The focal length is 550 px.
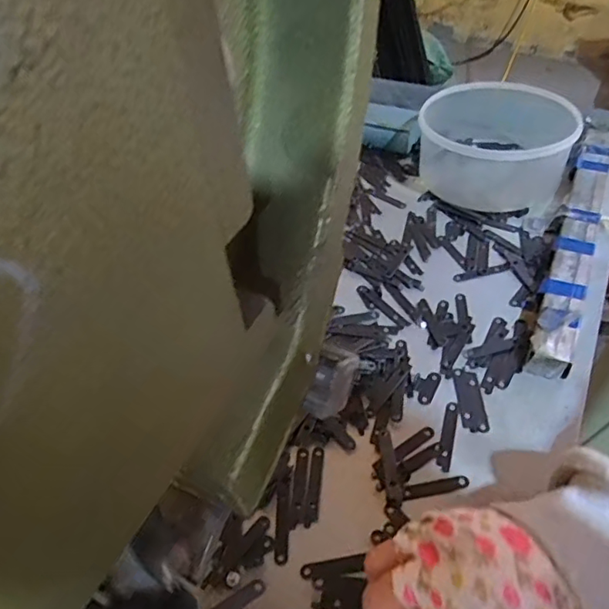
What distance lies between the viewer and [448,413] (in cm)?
38.8

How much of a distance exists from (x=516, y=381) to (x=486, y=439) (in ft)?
0.188

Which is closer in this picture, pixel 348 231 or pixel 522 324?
pixel 522 324

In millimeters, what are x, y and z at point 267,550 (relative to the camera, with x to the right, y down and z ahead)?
(-23, 150, 334)

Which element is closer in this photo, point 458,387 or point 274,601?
point 274,601

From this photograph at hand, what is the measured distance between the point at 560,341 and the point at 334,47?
1.061 ft

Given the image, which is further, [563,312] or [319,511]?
[563,312]

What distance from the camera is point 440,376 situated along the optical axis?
1.336 ft

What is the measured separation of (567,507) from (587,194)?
0.329 meters

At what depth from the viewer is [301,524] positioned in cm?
34.3

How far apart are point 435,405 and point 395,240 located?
0.598ft

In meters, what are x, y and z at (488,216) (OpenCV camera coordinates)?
(0.179, -0.086, 0.532)

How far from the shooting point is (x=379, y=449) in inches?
14.66

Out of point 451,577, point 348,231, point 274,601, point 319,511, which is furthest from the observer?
point 348,231

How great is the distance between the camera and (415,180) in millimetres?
587

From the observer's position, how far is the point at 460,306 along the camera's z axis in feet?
1.477

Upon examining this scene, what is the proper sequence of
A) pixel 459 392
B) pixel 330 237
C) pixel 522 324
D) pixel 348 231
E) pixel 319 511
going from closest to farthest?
pixel 330 237 < pixel 319 511 < pixel 459 392 < pixel 522 324 < pixel 348 231

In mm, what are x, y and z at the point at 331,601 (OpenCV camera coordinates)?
(16, 169, 311)

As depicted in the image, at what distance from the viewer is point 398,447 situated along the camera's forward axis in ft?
1.220

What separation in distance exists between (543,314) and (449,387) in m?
0.093

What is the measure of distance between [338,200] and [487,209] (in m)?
0.426

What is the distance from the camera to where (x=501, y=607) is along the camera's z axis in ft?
0.767

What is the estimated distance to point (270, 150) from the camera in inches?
6.21
